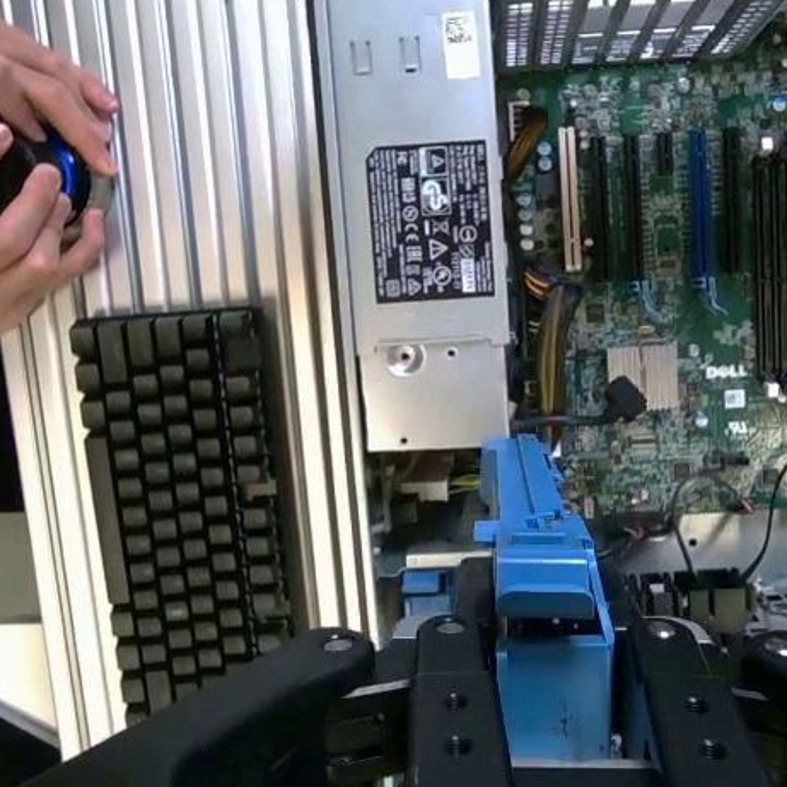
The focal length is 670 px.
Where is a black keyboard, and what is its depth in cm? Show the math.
Position in the image: (178, 443)
Endpoints: (97, 522), (276, 498)
Span in pixels = √((276 − 97)² + (522 − 498)²) = 181 px
Actual span ≈ 12.1 cm
Distance = focal length × actual span / span in pixels = 670 × 12.1 / 181 = 44.8 cm
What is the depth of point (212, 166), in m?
0.448
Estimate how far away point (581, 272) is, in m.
0.430
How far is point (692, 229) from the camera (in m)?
0.424
